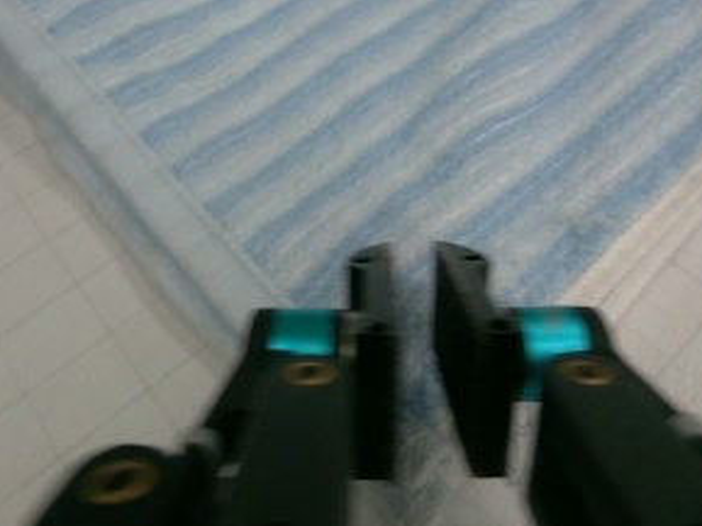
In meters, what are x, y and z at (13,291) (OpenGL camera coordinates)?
(-0.091, -0.008, -0.143)

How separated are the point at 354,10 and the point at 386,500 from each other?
0.545ft

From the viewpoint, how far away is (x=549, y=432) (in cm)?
6.6

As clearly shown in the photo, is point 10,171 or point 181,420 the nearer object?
point 181,420

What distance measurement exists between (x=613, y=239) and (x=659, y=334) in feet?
0.09

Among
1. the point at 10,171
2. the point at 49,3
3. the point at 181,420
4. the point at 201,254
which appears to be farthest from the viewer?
the point at 49,3

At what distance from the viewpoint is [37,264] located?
0.481ft

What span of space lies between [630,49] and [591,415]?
0.16 metres

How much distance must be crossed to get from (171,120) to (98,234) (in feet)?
0.15

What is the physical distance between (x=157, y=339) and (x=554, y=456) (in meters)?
0.10

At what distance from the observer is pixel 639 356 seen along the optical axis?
12.2 cm

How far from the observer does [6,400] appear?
4.99 inches

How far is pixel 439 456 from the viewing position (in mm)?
104

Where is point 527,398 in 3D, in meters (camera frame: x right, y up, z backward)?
(0.026, -0.020, -0.077)

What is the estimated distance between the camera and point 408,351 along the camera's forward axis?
0.11 m

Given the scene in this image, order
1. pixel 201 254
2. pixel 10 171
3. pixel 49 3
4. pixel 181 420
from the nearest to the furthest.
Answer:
pixel 181 420 → pixel 201 254 → pixel 10 171 → pixel 49 3

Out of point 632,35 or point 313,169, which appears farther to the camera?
point 632,35

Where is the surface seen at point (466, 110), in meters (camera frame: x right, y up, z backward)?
(0.036, 0.047, -0.165)

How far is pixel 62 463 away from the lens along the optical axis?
0.12 m

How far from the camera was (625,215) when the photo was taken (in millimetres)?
142

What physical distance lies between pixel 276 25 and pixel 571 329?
16.3 cm

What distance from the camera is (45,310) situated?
0.455 feet

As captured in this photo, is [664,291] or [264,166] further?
[264,166]
